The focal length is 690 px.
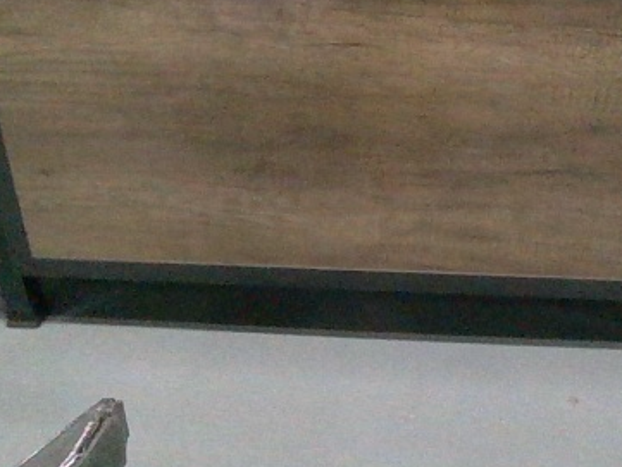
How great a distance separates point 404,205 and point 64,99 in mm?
419

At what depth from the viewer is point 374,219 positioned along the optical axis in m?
0.850

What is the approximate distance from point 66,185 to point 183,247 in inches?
6.45

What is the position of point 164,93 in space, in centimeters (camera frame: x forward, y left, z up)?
(80.4, 16.7, 15.9)

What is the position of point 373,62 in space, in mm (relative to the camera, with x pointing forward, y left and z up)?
(755, -68, 185)

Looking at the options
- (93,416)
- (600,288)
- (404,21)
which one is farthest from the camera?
(600,288)

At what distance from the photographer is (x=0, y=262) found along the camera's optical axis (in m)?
0.967

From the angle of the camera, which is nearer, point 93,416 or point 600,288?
point 93,416

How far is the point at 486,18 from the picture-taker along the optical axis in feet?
2.358

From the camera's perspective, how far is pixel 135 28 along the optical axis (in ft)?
2.527

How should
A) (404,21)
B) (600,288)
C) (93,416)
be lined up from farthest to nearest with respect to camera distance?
(600,288), (404,21), (93,416)

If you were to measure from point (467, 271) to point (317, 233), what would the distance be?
19.7 cm

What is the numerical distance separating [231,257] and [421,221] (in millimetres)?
251

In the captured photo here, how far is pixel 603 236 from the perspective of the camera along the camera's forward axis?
0.823 m

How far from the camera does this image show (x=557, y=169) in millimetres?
789

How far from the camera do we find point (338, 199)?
84.2cm

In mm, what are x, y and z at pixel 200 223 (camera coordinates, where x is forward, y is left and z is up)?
(884, 139, 12)

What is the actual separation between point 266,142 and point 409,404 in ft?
1.195

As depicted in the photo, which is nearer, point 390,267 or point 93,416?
point 93,416

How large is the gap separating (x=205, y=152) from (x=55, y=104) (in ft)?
0.601

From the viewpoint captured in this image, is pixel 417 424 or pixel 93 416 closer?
pixel 93 416

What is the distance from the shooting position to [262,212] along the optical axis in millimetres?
866

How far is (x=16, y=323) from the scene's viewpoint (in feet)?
3.360
